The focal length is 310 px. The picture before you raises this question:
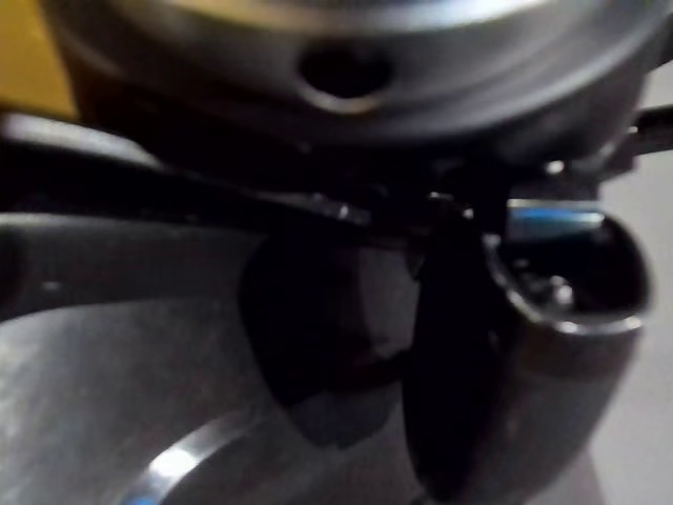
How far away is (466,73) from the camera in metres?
0.04

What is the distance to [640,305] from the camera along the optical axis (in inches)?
1.55

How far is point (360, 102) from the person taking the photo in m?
0.05

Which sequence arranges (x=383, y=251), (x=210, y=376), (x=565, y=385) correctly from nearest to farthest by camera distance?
1. (x=565, y=385)
2. (x=210, y=376)
3. (x=383, y=251)

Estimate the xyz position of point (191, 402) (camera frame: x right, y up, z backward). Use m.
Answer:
(-0.033, -0.028, -0.066)

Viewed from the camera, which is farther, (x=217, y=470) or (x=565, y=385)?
(x=217, y=470)

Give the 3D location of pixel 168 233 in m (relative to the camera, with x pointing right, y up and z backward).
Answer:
(-0.035, 0.007, -0.061)

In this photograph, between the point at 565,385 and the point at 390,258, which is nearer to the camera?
the point at 565,385

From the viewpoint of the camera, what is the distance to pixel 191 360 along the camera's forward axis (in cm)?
6.4

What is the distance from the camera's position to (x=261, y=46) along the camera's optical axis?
0.04 metres

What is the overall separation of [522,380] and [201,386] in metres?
0.06

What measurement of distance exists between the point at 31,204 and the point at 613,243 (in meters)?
0.08

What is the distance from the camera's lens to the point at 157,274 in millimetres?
61

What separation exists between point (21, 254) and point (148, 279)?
1.8 cm

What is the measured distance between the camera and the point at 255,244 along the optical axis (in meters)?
0.07

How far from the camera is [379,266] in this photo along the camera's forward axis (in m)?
0.09

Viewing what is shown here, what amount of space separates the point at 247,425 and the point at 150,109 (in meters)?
0.07

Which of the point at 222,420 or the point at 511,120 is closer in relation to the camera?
the point at 511,120

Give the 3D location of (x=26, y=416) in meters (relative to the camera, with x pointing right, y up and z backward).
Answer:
(-0.051, -0.023, -0.048)

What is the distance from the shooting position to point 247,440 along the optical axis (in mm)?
74

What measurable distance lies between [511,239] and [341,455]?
0.08 meters

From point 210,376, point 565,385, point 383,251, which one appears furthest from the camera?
point 383,251

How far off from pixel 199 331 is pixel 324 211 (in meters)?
0.04
